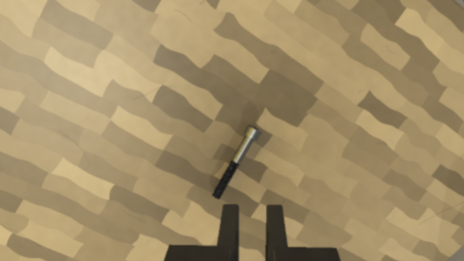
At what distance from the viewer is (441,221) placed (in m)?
0.244

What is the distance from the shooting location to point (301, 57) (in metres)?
0.204

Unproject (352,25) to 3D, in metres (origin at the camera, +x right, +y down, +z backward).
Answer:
(0.058, -0.050, -0.205)

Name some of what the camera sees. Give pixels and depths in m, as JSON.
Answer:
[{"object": "bolt", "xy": [237, 159], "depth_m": 0.204}]

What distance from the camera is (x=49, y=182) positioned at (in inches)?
7.73

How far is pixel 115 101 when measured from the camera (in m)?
0.193

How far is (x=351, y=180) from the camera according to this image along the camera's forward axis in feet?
0.742

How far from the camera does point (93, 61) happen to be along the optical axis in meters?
0.187

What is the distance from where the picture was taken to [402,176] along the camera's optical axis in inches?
9.12

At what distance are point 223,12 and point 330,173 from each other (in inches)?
3.86

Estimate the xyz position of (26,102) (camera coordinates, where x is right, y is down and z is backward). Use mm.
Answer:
(-89, -12, -186)

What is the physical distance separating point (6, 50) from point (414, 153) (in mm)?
205

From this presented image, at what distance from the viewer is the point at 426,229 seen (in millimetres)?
244
